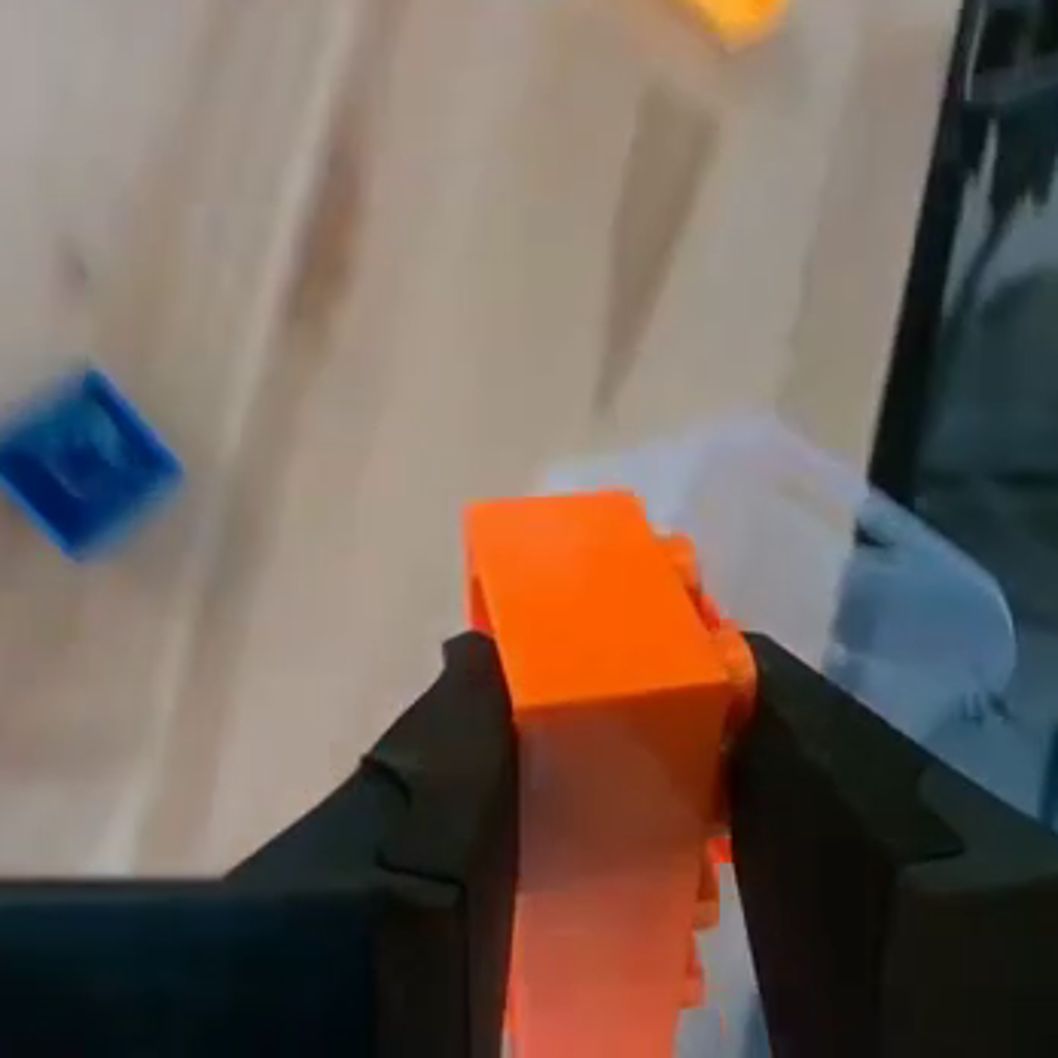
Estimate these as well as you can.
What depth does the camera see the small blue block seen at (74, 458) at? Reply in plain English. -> The estimated depth of the small blue block seen at (74, 458) from the camera is 22.7 centimetres.
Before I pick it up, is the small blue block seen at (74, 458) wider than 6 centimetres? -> No.
